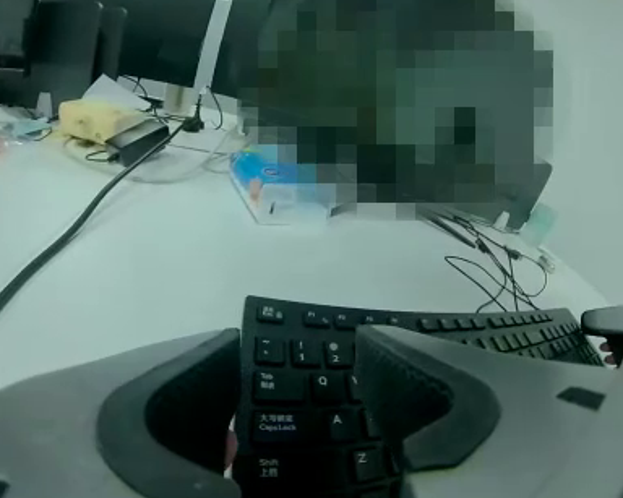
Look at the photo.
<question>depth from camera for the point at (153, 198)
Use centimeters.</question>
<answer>Around 23.4 centimeters.</answer>
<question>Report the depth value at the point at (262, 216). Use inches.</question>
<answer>Around 10.3 inches.</answer>
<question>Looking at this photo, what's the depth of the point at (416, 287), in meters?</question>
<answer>Estimated at 0.262 meters.</answer>
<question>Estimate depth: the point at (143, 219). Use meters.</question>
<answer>Close to 0.203 meters.</answer>
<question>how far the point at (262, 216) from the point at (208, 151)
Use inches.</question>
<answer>It comes to 9.6 inches.</answer>
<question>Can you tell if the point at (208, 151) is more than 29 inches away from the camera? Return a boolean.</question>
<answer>False</answer>
